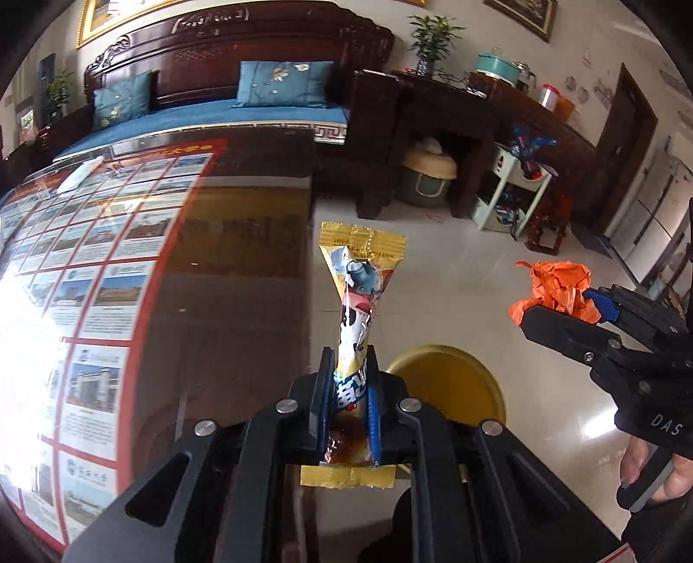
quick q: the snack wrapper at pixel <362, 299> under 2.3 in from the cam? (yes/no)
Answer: no
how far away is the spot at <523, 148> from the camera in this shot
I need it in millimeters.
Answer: 1079 mm
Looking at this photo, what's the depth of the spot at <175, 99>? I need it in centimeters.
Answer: 104.9 cm
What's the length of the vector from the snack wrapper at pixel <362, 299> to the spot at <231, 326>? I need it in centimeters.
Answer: 14.5 cm
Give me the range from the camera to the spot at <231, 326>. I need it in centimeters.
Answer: 20.0 cm
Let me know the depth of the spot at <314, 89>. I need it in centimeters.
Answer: 106.7 cm
